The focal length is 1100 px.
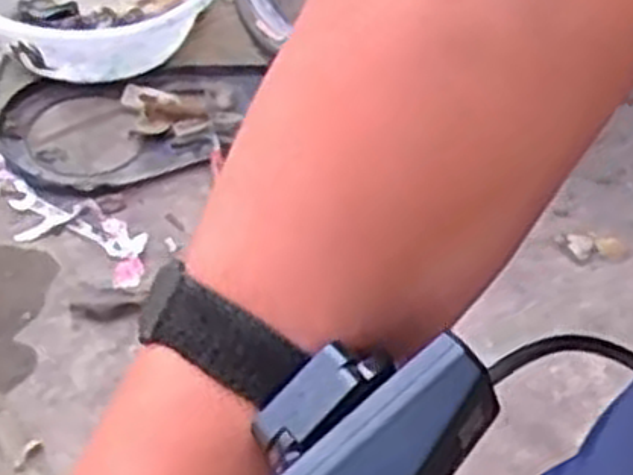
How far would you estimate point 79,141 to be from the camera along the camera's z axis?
1.338m

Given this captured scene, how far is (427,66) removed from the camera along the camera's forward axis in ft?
0.937

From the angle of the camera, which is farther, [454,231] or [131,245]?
[131,245]

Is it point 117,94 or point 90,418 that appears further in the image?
point 117,94

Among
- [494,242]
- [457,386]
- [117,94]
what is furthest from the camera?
[117,94]

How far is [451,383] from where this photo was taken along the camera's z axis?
11.19 inches

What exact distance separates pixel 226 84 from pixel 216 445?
3.699ft

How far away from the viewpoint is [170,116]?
1.354m

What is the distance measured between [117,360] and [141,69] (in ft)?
1.361

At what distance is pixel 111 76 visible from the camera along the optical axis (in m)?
1.351

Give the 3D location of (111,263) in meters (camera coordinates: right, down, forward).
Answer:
(-0.220, 0.028, 1.184)

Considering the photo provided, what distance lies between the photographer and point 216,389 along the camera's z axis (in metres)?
0.297

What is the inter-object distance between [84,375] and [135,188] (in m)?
0.274

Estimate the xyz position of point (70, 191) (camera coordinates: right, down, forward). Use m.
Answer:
(-0.289, -0.054, 1.295)

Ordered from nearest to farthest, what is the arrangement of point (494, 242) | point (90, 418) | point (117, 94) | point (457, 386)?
point (457, 386), point (494, 242), point (90, 418), point (117, 94)

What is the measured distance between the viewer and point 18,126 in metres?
1.324

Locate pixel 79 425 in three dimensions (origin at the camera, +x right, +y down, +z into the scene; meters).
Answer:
(-0.233, 0.185, 1.083)

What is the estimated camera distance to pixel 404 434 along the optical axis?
281mm

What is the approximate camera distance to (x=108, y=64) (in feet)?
4.331

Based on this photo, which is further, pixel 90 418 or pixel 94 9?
pixel 94 9

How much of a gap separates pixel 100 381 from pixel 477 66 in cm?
89.0

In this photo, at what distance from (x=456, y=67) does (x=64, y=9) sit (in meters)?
1.251

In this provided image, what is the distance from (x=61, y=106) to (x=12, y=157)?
88 mm
